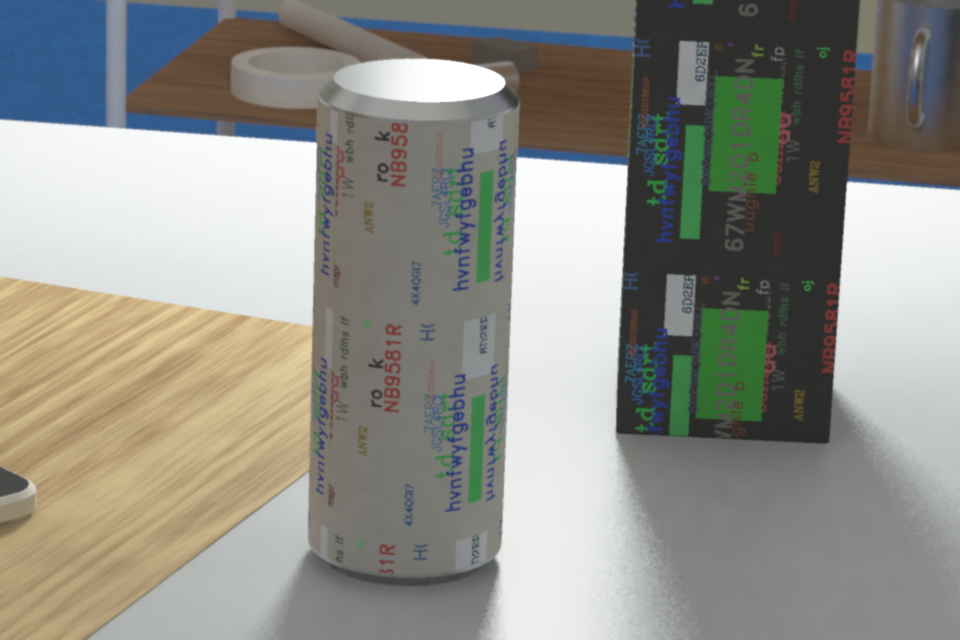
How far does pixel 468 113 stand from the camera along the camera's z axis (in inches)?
36.24

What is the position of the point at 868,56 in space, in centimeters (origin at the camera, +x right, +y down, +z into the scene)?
(59.0, -40.0, 544.2)

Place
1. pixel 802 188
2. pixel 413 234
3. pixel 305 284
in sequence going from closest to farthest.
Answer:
pixel 413 234 → pixel 802 188 → pixel 305 284

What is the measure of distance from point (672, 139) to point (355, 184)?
0.154m

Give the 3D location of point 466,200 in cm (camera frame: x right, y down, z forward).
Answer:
(-0.3, -3.1, 92.7)

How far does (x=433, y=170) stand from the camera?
0.921 metres

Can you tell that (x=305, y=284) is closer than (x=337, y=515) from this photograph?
No

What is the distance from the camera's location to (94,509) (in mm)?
1004

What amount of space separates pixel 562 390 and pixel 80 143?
32.6 cm

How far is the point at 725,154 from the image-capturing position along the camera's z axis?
1052mm

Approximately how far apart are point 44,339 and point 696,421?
217 millimetres

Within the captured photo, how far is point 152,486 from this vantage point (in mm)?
1023

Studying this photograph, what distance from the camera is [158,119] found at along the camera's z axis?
494.1 cm

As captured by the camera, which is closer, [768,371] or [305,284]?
[768,371]

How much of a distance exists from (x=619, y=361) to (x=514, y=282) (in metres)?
0.155

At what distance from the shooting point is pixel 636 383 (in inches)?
42.34

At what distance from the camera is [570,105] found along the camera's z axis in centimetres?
279.7

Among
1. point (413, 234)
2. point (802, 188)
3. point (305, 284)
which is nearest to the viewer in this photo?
point (413, 234)

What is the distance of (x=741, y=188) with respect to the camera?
1.055 m

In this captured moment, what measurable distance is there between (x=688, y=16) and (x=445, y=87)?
0.130m

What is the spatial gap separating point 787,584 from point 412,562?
0.103 meters

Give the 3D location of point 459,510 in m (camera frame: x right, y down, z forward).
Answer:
(-0.005, 0.051, 0.954)
